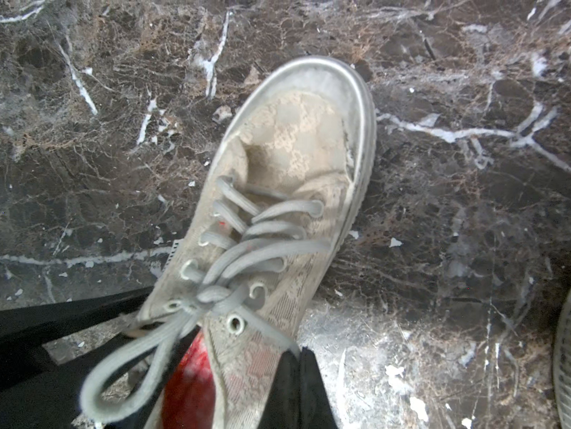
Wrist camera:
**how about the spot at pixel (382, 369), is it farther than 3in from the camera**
Yes

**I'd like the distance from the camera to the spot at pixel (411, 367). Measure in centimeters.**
15.3cm

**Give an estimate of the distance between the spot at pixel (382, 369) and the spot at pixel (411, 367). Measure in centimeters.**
1.9cm

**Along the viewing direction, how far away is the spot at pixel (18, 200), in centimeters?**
23.6cm

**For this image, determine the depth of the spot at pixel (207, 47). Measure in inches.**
8.3in

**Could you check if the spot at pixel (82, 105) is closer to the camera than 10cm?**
No

